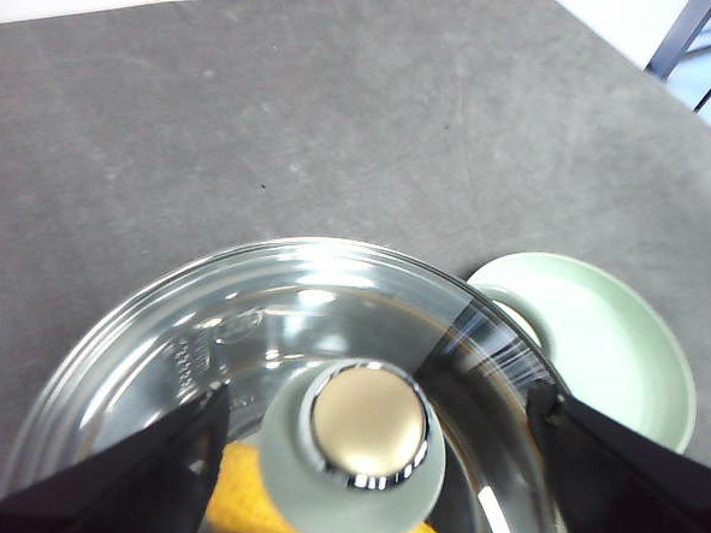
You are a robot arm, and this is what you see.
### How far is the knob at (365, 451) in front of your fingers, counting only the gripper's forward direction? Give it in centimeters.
About 4.3 centimeters.

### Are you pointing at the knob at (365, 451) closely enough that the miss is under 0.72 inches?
No

